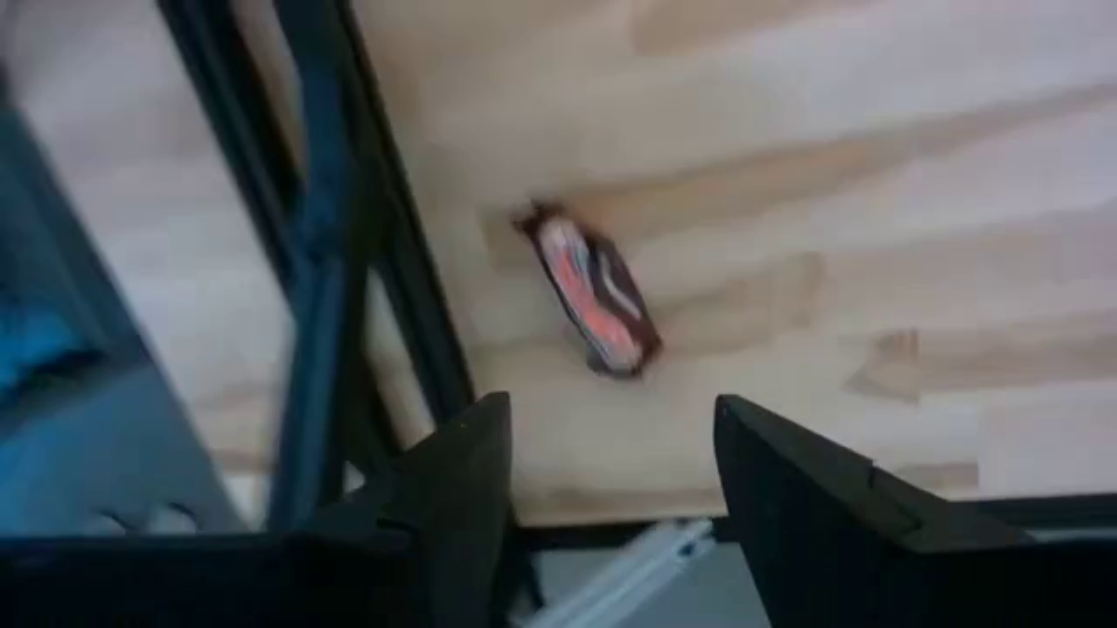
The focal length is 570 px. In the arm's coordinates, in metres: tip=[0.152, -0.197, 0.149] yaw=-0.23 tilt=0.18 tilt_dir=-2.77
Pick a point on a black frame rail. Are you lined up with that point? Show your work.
Black frame rail: at (377, 227)
Going straight down, the gripper lands at: (640, 208)
Gap right in the picture ≈ -0.107 m
Gap up in the picture ≈ -0.003 m
Picture right, in the arm's axes = (cos(yaw), sin(yaw)) = (cos(-0.23), sin(-0.23)) = (0.974, -0.228)
Picture up, in the arm's axes = (-sin(yaw), cos(yaw)) = (0.228, 0.974)
Move = gap right × picture right + gap up × picture up = -0.107 × (0.974, -0.228) + (-0.003) × (0.228, 0.974) = (-0.105, 0.021) m
Goal = tip + move = (0.152, -0.197) + (-0.105, 0.021) = (0.047, -0.176) m
Distance to move = √((-0.105)² + 0.021²) = 0.107 m
Lined up (within 0.02 m)? 0.107 ≥ 0.02, so no
